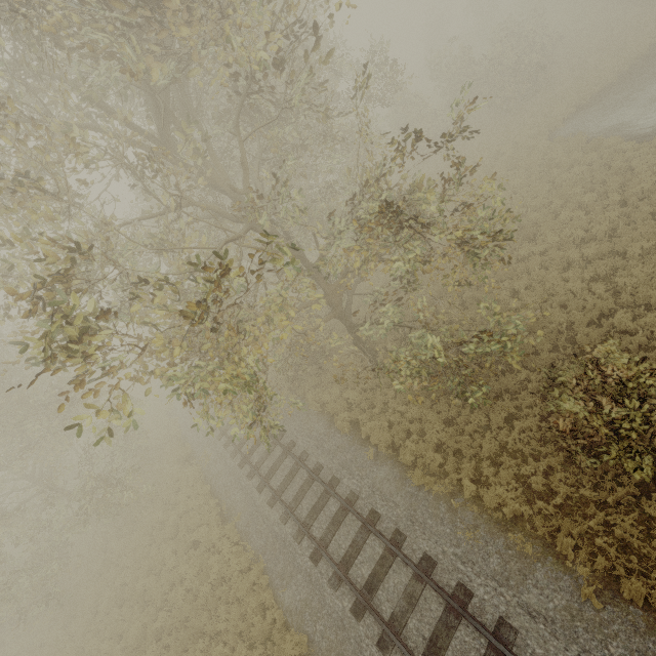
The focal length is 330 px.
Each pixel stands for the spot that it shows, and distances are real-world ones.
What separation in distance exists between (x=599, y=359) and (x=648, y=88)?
20.1 meters

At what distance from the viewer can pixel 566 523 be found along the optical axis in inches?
311

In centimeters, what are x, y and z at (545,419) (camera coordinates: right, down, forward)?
(679, 286, 1022)

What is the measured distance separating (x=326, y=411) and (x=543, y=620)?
388 inches

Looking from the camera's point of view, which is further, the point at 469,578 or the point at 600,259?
the point at 600,259

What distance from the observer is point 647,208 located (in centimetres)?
1272

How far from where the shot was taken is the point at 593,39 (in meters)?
24.8

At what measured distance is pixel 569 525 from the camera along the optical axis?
797 cm

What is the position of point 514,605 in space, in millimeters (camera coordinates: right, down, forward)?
(4263, 6353, 7516)

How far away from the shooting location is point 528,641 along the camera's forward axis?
700cm

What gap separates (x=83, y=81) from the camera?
23.8 feet

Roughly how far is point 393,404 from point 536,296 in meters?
7.03

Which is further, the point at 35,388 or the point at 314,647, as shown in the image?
the point at 35,388

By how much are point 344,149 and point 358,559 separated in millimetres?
18921

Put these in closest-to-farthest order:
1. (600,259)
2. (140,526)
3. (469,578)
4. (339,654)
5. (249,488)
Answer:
(469,578) → (339,654) → (600,259) → (249,488) → (140,526)

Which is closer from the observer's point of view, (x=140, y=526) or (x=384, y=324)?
(x=384, y=324)

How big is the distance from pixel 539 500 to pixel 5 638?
90.5ft

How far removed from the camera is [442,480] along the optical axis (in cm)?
1049

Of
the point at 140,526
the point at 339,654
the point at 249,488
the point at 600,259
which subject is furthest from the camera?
the point at 140,526

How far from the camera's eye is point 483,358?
968cm

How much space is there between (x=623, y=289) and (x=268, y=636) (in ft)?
54.4

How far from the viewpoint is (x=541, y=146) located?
1936 cm
